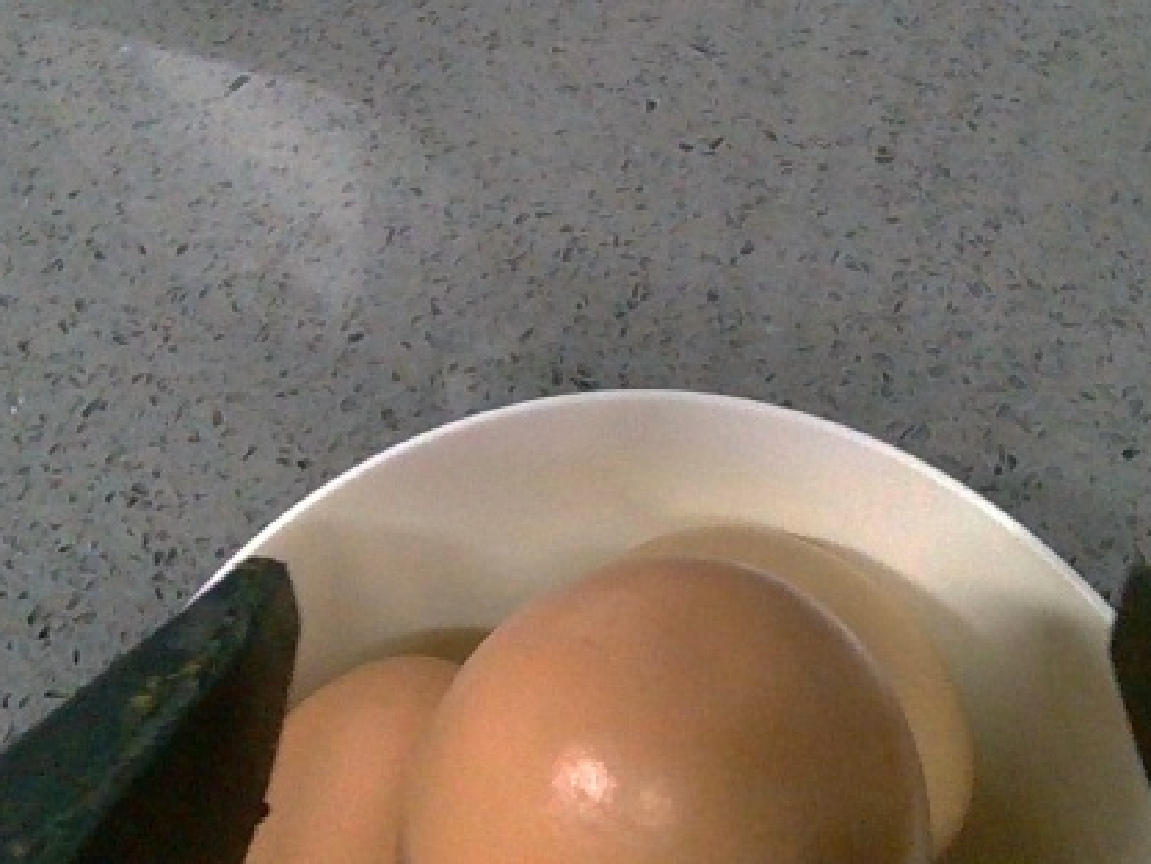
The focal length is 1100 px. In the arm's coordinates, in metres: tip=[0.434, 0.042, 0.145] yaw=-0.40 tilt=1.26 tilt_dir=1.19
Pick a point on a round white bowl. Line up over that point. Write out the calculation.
Round white bowl: at (489, 512)
Spot straight below the gripper: (684, 837)
Gap right in the picture ≈ -0.023 m
Gap up in the picture ≈ 0.025 m
Picture right, in the arm's axes = (cos(yaw), sin(yaw)) = (cos(-0.40), sin(-0.40)) = (0.921, -0.389)
Picture up, in the arm's axes = (-sin(yaw), cos(yaw)) = (0.389, 0.921)
Move = gap right * picture right + gap up * picture up = -0.023 * (0.921, -0.389) + 0.025 * (0.389, 0.921) = (-0.011, 0.032) m
Target = tip + move = (0.434, 0.042) + (-0.011, 0.032) = (0.423, 0.074) m
Length of the move = sqrt((-0.011)^2 + 0.032^2) = 0.034 m
Lined up before moving (within 0.02 m)? 0.034 >= 0.02, so no
